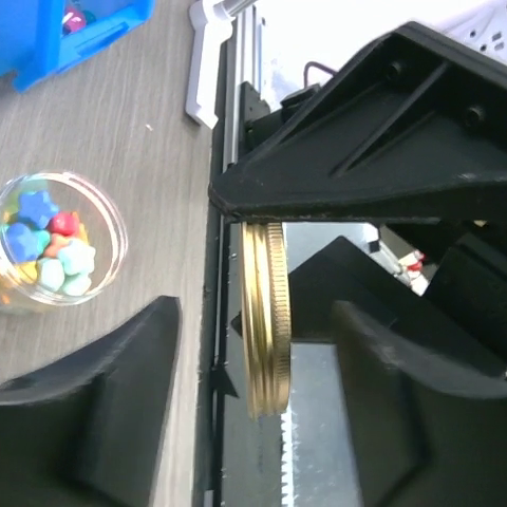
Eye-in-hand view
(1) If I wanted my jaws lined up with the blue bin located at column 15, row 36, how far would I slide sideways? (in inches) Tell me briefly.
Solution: It comes to 6.0 inches left.
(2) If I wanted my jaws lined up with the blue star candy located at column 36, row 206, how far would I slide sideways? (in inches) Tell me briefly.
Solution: It comes to 5.3 inches left.
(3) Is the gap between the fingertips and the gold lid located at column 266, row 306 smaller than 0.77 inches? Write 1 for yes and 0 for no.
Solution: 0
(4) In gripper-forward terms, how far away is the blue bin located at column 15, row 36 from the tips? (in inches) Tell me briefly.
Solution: 7.6 inches.
